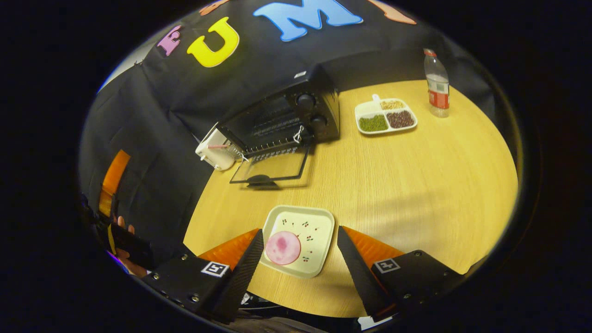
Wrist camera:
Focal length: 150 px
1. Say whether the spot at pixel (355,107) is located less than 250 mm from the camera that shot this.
no
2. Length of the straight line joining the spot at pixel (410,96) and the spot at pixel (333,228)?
491 mm
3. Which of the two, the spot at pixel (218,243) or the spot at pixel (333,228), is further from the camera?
the spot at pixel (218,243)
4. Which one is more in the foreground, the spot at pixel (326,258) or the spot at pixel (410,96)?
the spot at pixel (326,258)
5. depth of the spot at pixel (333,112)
306 mm
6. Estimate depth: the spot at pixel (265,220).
322 mm
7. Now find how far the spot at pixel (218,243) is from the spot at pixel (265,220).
200 mm
